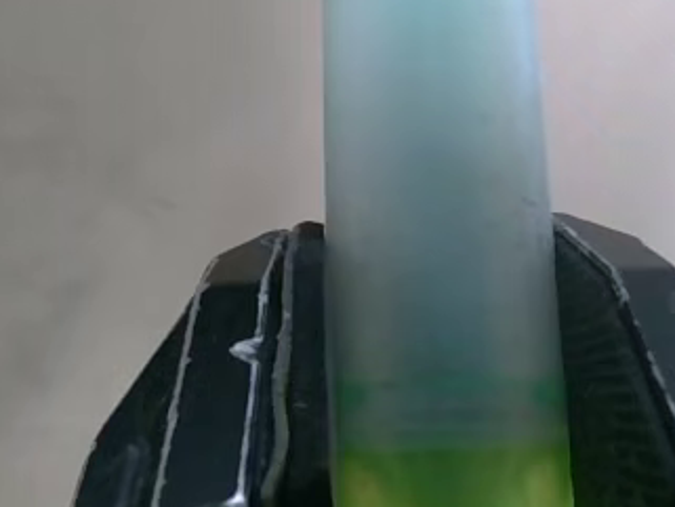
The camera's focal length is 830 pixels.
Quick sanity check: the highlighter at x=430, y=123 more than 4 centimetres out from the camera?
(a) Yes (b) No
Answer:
a
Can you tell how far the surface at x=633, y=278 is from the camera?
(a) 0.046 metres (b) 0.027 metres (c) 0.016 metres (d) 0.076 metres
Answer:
d
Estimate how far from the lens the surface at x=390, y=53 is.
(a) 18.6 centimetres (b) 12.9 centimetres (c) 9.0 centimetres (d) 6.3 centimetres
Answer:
c
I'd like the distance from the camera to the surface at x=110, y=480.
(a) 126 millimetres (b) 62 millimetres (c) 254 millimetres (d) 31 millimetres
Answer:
b
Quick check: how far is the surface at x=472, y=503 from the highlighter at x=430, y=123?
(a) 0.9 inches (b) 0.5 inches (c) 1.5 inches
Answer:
c
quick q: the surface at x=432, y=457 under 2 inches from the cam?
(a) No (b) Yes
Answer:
a
